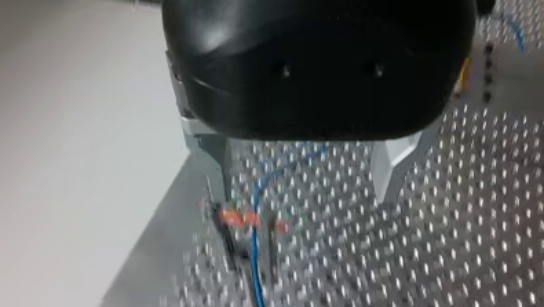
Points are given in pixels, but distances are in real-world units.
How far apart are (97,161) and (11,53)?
0.28 metres

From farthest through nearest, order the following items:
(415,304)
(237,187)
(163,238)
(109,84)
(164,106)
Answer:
(109,84) > (164,106) > (237,187) > (163,238) > (415,304)

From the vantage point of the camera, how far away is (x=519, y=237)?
0.36 meters

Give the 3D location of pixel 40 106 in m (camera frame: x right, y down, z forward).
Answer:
(-0.286, -0.058, 0.522)

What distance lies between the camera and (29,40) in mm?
623

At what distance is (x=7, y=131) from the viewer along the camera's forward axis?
1.616 feet

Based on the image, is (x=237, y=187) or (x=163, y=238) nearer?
(x=163, y=238)

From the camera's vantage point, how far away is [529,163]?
40.7 centimetres

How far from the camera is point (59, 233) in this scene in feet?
1.29

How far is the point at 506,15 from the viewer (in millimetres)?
567

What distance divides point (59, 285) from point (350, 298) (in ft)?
0.81

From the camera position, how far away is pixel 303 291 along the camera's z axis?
0.33 meters

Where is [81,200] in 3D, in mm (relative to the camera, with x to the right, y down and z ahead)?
(-190, 47, 419)

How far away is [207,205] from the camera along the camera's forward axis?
390 mm

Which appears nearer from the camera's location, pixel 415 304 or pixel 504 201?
pixel 415 304

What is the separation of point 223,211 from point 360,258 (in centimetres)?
12.8

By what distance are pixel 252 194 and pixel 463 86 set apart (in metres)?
0.28

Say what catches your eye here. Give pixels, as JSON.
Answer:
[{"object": "cable", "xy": [254, 260]}]
